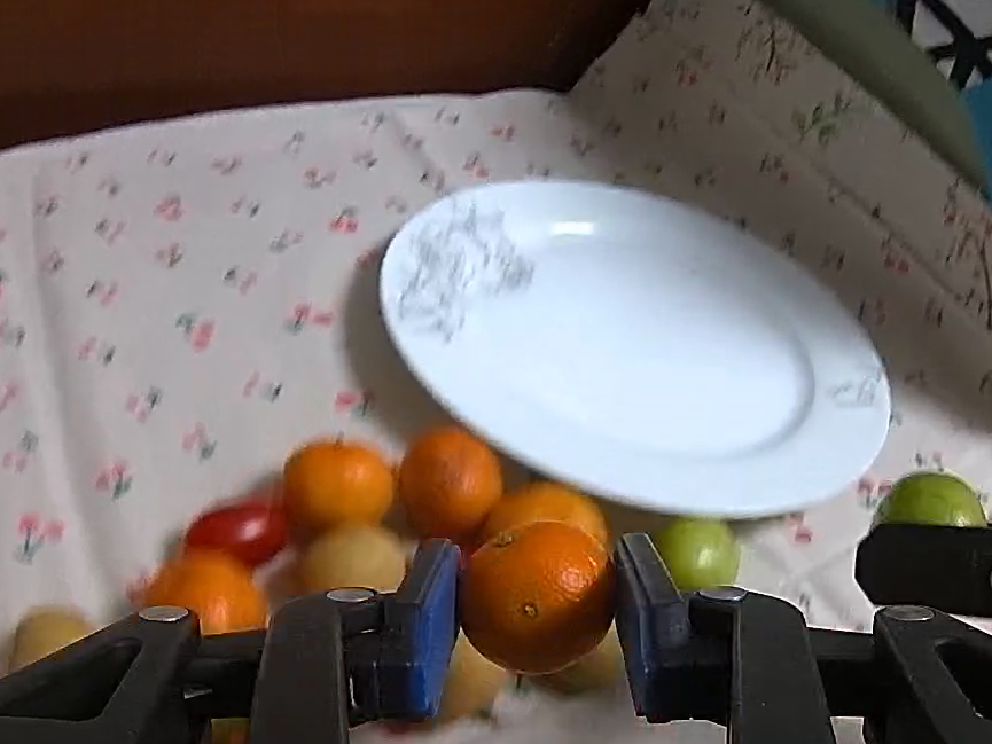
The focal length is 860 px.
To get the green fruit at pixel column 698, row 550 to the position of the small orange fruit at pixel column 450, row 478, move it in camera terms 7.1 centimeters to the left, 2.1 centimeters up and 0.1 centimeters forward.
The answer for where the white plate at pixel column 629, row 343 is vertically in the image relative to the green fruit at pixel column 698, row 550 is up.
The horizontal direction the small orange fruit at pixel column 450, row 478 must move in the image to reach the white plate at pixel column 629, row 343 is right.
